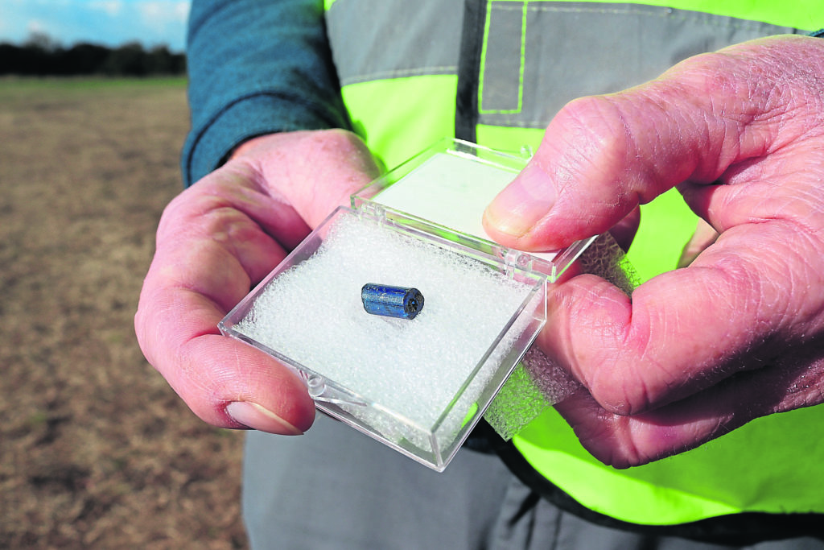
The estimate for the length of the blue glass bead at 391,301 is 0.013 m.
In reality, the blue glass bead at 391,301 is 0.006 m wide.
The physical width of the white foam padding at 381,342 comes out to 0.055 m.
The clear plastic box at 407,354 is roughly 0.051 m across.
